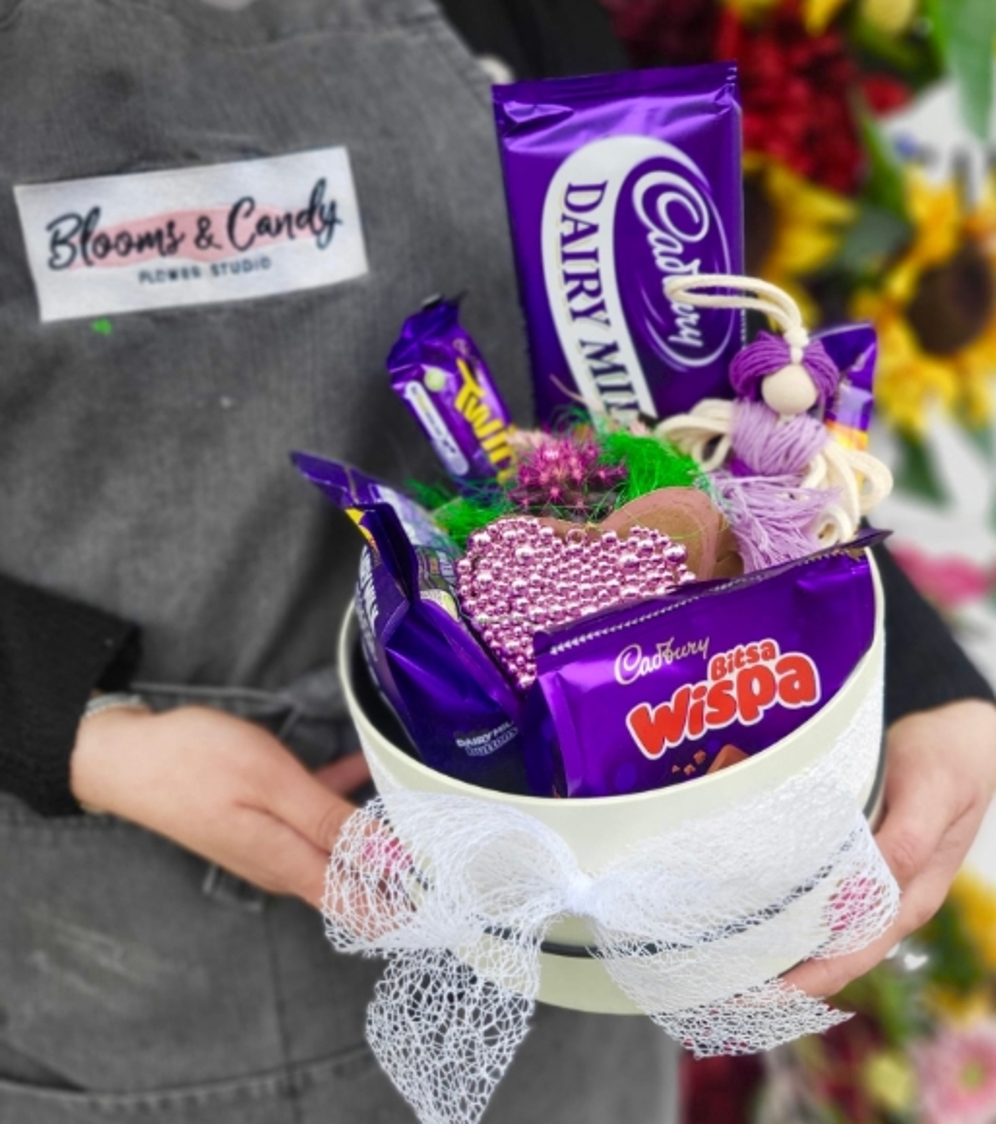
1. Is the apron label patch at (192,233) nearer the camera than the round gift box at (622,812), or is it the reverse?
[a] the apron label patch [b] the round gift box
[b]
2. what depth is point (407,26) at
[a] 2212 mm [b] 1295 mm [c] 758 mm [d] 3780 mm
[c]
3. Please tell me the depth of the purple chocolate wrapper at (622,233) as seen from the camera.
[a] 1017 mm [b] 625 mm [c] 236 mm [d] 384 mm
[b]
